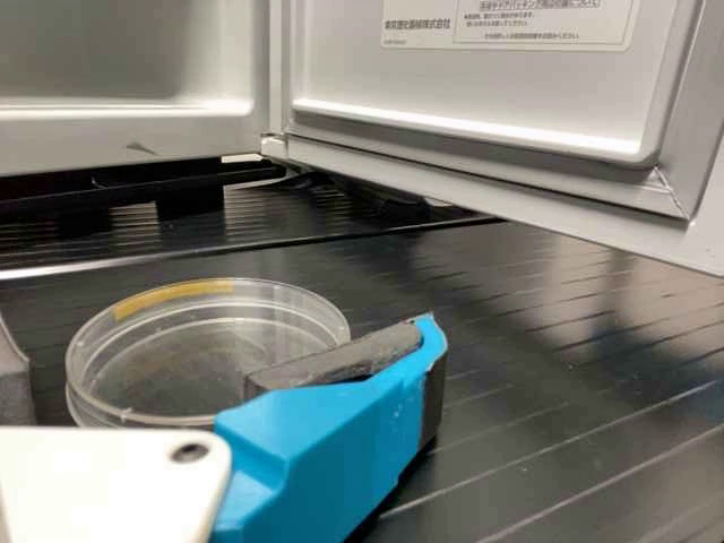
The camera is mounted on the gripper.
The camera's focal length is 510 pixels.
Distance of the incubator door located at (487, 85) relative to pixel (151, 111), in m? 0.230 m
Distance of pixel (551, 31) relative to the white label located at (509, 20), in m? 0.024 m
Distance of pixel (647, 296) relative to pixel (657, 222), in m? 0.085 m
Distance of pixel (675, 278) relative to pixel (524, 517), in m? 0.250 m
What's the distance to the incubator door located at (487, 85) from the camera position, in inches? 10.9 in
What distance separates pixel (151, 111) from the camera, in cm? 35.8 cm
